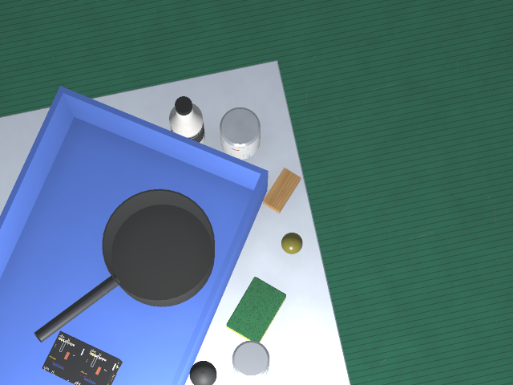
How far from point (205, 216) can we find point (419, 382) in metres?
1.062

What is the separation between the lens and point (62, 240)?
269.1cm

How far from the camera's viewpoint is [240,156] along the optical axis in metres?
2.699

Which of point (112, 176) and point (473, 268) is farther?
point (473, 268)

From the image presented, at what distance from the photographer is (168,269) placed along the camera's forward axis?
2676 mm

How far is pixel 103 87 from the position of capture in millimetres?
3585

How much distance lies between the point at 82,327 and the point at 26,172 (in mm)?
315

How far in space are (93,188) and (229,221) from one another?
262 mm

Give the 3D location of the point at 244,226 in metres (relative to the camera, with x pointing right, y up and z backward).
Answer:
(-0.020, -0.059, -2.533)

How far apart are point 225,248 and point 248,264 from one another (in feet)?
0.171

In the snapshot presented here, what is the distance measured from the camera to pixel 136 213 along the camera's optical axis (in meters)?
2.697

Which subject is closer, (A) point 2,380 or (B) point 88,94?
(A) point 2,380

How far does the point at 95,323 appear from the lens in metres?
2.660

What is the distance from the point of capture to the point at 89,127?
2.735 m

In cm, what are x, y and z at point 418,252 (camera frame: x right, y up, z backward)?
(39.1, -14.4, -350.4)

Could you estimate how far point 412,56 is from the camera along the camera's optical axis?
360.3 centimetres

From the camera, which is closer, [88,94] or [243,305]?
[243,305]
